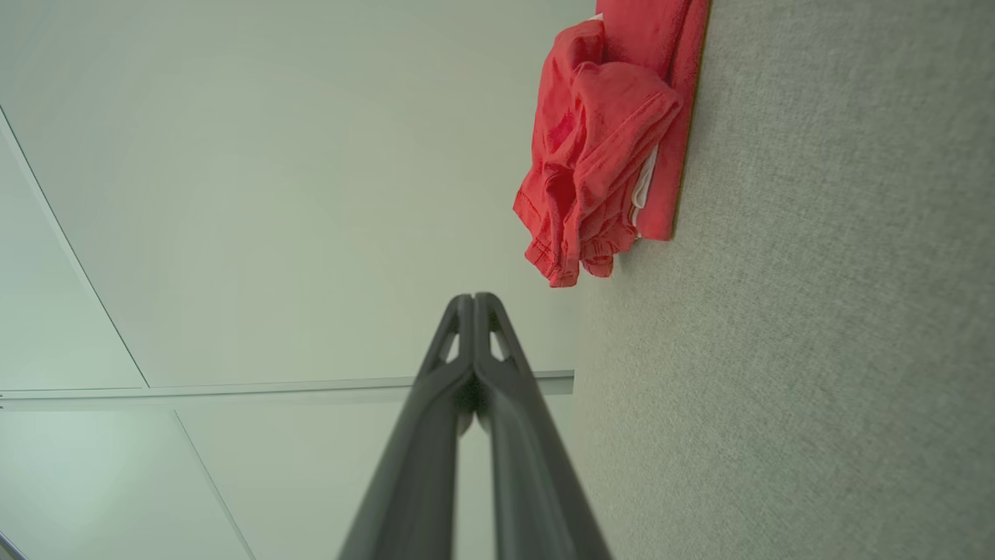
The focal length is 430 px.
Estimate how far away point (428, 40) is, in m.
0.590
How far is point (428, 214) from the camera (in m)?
0.731
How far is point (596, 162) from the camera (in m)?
0.227
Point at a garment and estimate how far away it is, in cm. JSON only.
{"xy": [606, 113], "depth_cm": 21.5}
